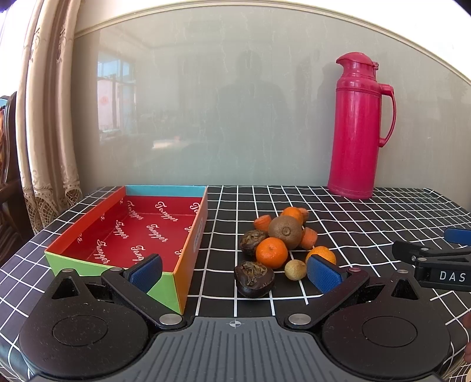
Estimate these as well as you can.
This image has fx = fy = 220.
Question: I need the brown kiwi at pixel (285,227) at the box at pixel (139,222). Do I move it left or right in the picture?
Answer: Left

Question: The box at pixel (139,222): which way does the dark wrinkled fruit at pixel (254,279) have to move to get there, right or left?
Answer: Left

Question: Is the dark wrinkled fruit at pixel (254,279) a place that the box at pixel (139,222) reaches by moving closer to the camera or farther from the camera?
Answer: Closer

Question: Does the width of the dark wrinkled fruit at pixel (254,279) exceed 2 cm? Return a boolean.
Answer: True

